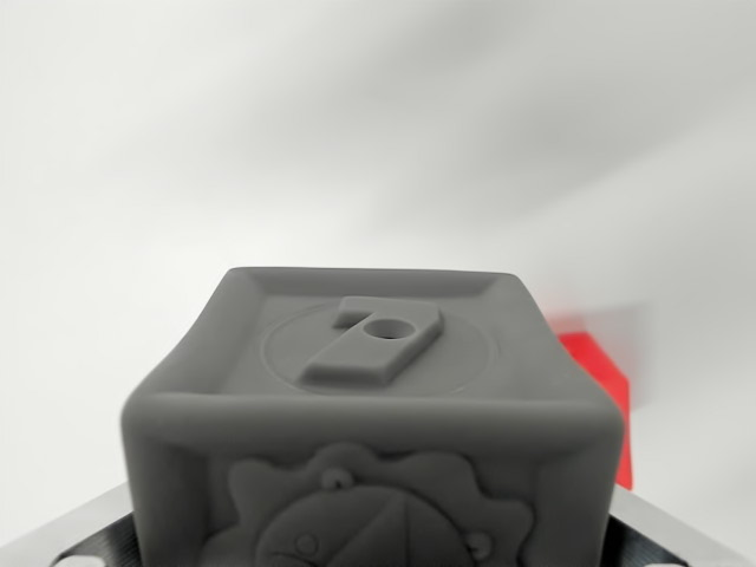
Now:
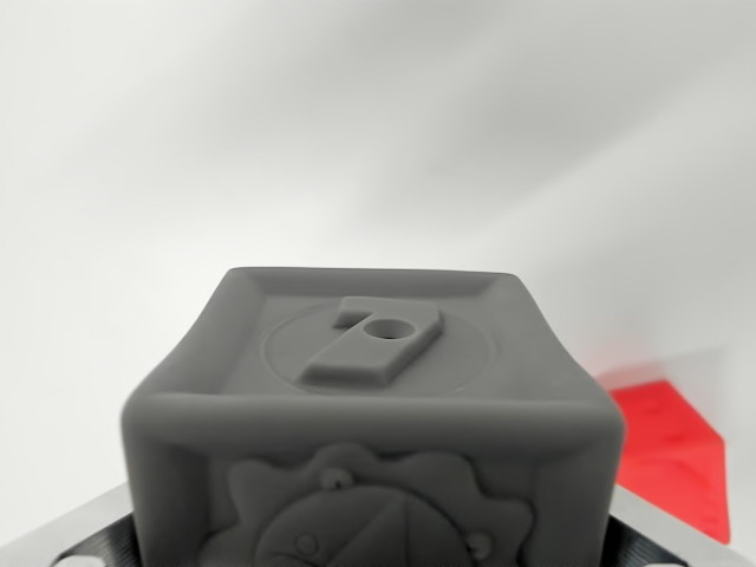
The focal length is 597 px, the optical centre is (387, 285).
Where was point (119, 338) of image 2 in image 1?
[43, 246]
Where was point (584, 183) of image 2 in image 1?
[518, 125]
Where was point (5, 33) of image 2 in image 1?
out of view
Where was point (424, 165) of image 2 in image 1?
[362, 92]
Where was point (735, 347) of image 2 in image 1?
[656, 305]
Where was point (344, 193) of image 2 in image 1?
[280, 113]
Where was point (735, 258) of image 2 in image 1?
[660, 213]
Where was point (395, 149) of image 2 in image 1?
[334, 72]
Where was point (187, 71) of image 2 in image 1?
out of view
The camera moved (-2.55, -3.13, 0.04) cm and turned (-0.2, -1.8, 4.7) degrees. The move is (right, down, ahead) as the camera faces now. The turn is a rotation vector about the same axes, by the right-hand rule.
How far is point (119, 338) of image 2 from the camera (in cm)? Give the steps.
Same point in image 1: (43, 246)
Lens distortion: small
With the camera's turn undone = (43, 246) rotated by (0.2, 1.8, -4.7) degrees = (65, 272)
Parallax in y = 272 − 338 = -66 px
Pixels from centre = 272 − 285 = -13 px
Depth = (focal length × move down − pixels from centre × move ahead) / parallax = (597 × (-3.13) − (-13) × 0.04) / (-66) = (-1868.61 − (-0.52)) / (-66) = -1868.09 / (-66) = 28.3 cm
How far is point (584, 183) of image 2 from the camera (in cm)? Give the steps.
Same point in image 1: (518, 125)
Lens distortion: small
With the camera's turn undone = (518, 125) rotated by (0.2, 1.8, -4.7) degrees = (524, 111)
Parallax in y = 111 − 183 = -72 px
Pixels from centre = 111 − 285 = -174 px
Depth = (focal length × move down − pixels from centre × move ahead) / parallax = (597 × (-3.13) − (-174) × 0.04) / (-72) = (-1868.61 − (-6.96)) / (-72) = -1861.65 / (-72) = 25.9 cm
